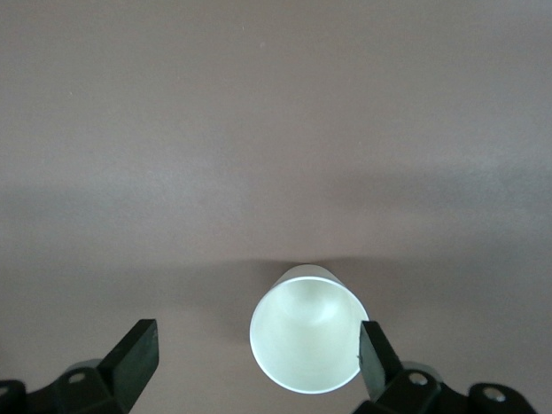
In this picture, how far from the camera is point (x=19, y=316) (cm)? The z-distance from the camera to point (x=19, y=316) is 32.4 centimetres.
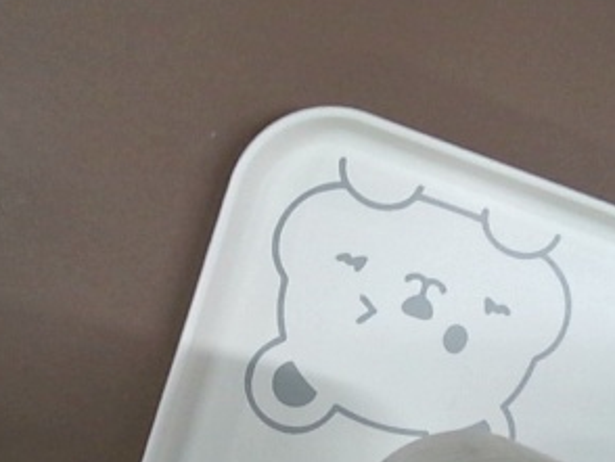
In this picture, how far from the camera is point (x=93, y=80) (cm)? The z-distance from the camera to point (x=93, y=80) is 26.5 centimetres.
